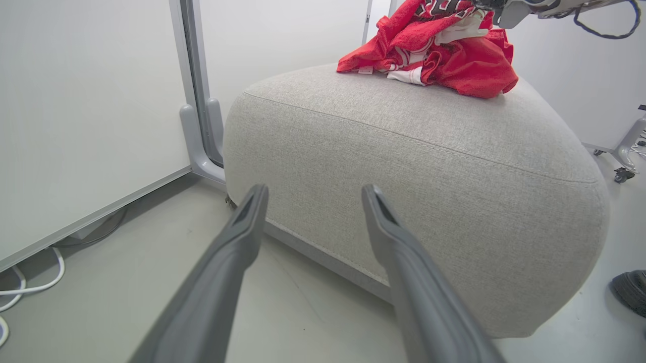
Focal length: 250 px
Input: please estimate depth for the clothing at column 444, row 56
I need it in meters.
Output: In this image, the depth of the clothing at column 444, row 56 is roughly 0.362 m.
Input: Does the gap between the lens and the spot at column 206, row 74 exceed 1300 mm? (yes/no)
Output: No
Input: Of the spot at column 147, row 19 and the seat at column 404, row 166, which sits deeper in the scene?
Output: Comparing the spot at column 147, row 19 with the seat at column 404, row 166, the object at greater depth is the spot at column 147, row 19.
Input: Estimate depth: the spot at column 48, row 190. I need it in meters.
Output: The spot at column 48, row 190 is at a depth of 0.410 m.
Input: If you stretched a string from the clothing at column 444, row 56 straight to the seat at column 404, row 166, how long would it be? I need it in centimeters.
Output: distance from the clothing at column 444, row 56 to the seat at column 404, row 166 is roughly 20.4 cm
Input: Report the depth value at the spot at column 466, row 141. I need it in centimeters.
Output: The distance from the camera to the spot at column 466, row 141 is 27.1 cm.
